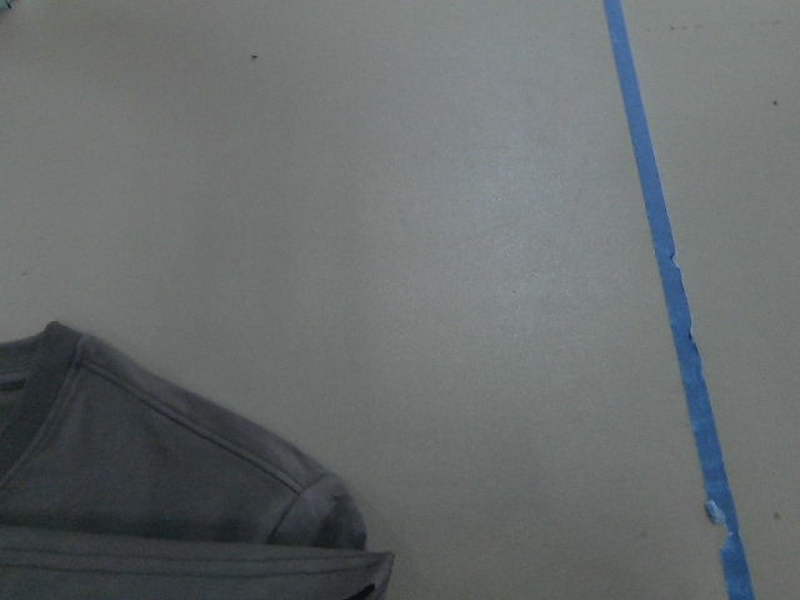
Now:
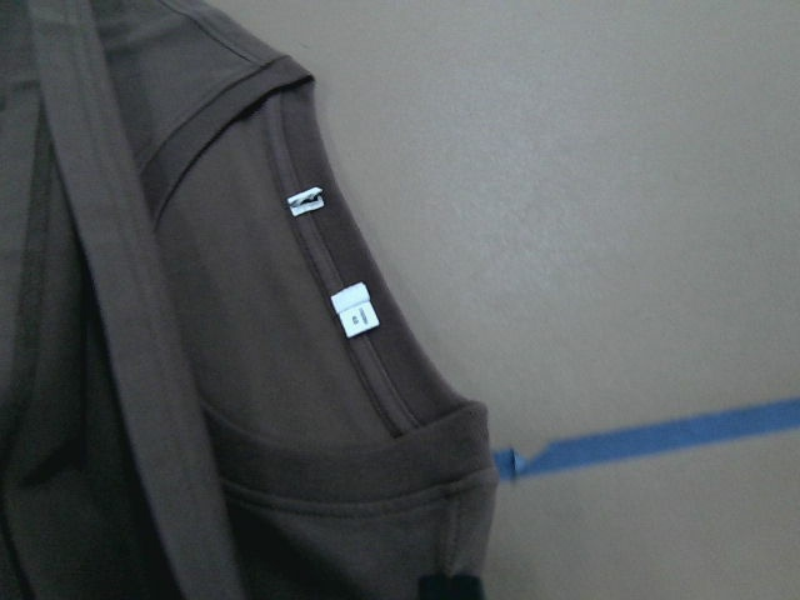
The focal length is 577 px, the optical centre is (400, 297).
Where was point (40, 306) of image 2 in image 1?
out of view
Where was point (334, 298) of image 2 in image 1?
out of view
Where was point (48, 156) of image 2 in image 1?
out of view
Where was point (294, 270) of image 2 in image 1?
out of view
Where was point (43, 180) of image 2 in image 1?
out of view
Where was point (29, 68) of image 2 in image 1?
out of view
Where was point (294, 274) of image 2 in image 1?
out of view
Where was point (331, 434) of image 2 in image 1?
out of view
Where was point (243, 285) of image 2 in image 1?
out of view
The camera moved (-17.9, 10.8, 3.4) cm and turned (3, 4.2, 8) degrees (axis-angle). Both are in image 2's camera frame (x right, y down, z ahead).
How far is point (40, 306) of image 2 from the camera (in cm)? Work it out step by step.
In image 1: out of view, so can't triangulate
Depth by eye: about 19.8 cm
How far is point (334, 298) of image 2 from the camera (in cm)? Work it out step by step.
In image 1: out of view, so can't triangulate
Depth by eye: about 21.0 cm
